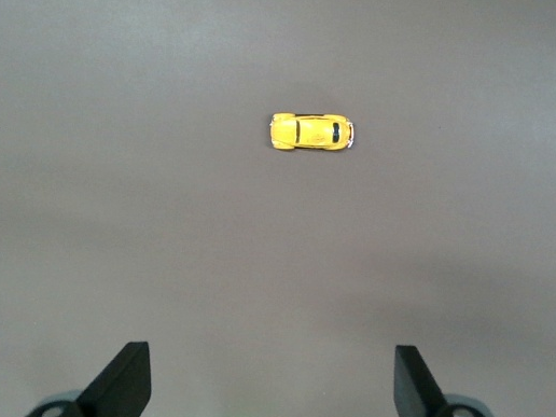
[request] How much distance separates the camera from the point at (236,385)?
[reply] Approximately 66.4 cm
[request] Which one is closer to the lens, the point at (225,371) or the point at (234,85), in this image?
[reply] The point at (234,85)
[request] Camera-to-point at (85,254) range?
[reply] Approximately 64.8 cm
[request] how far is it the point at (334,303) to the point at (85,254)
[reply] Approximately 38.3 cm
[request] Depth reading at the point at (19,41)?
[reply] Approximately 59.5 cm
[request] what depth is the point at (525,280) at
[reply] Approximately 57.7 cm
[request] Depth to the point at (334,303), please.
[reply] Approximately 61.8 cm
